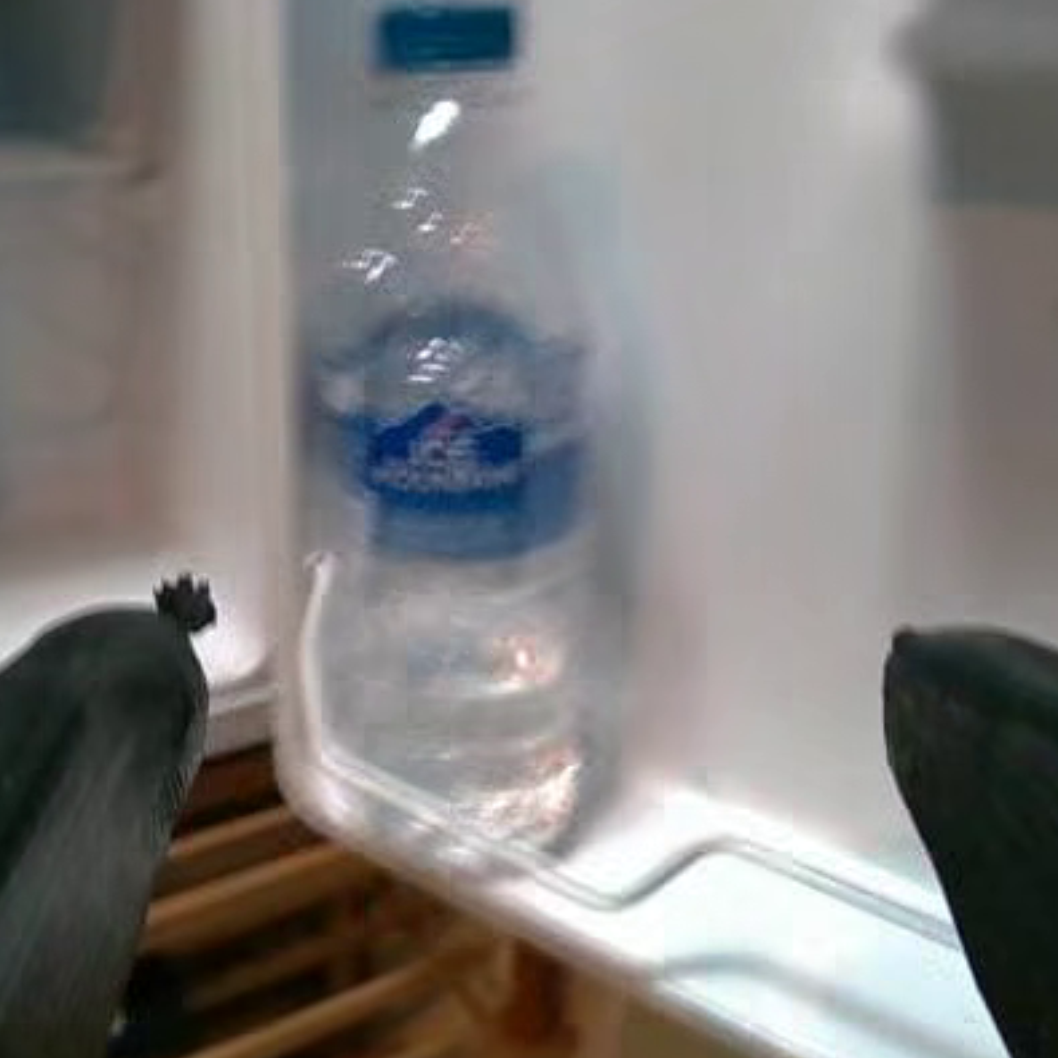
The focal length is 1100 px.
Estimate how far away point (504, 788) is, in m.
0.30
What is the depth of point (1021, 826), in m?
0.08
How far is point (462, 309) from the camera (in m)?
0.25
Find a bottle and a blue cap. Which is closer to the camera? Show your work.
Bottle: at (454, 384), depth ≈ 25.1 cm
Blue cap: at (416, 36), depth ≈ 21.3 cm
Depths: 21.3 < 25.1
Answer: blue cap
